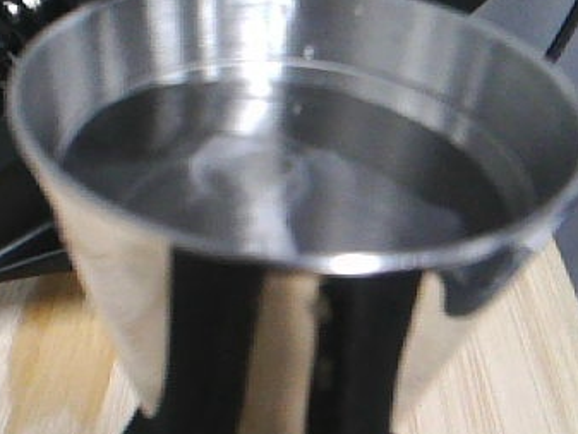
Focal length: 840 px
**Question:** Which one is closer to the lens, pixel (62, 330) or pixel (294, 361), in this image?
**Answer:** pixel (294, 361)

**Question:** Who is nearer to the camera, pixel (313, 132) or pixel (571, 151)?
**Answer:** pixel (571, 151)

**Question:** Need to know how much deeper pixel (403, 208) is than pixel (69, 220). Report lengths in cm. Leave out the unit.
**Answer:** 3.3

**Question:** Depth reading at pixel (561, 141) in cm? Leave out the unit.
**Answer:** 8.5

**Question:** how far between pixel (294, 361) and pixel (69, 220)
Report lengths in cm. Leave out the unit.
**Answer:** 2.1

